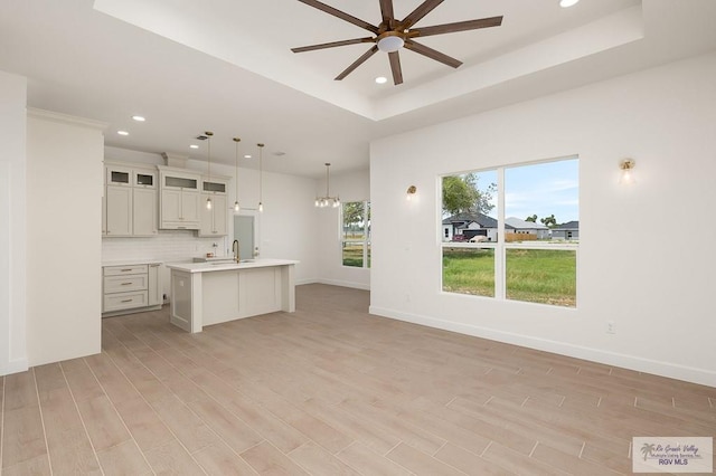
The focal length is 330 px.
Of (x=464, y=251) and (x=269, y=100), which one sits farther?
(x=464, y=251)

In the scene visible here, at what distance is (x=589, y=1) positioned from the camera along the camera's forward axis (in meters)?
2.75

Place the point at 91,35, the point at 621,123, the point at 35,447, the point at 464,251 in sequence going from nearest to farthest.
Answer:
the point at 35,447 → the point at 91,35 → the point at 621,123 → the point at 464,251

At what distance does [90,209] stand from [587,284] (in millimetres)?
5640

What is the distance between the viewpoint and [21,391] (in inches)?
114

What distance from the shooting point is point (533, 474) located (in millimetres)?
1890

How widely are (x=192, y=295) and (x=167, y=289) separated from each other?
233 cm

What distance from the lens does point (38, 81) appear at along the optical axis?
3.50m

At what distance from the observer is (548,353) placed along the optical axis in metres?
3.81

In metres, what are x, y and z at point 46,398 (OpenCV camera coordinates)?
(-2.60, 1.34, 2.79)

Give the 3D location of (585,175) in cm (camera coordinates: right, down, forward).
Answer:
(248, -68, 364)

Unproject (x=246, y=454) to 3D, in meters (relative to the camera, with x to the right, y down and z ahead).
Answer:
(-0.69, 1.34, 2.07)

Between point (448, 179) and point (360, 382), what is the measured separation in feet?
10.4

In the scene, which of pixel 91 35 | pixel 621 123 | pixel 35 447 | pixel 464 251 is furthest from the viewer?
pixel 464 251

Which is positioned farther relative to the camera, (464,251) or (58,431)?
(464,251)

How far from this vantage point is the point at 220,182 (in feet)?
23.8

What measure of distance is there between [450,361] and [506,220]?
6.58 feet

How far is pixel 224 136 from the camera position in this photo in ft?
18.3

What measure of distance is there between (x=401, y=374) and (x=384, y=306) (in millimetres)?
2292

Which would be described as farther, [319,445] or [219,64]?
[219,64]

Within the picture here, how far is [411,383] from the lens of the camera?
3062 millimetres

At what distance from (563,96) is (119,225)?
6.94m

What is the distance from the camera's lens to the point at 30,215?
138 inches
